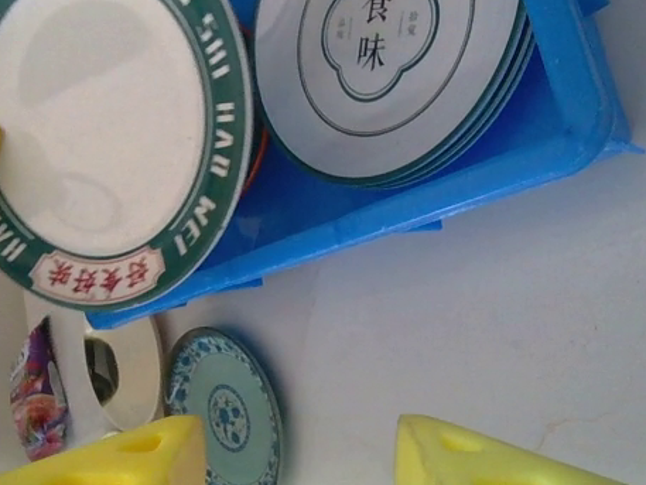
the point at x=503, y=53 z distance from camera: 244 millimetres
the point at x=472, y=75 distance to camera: 259 millimetres
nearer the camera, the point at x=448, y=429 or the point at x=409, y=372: the point at x=448, y=429
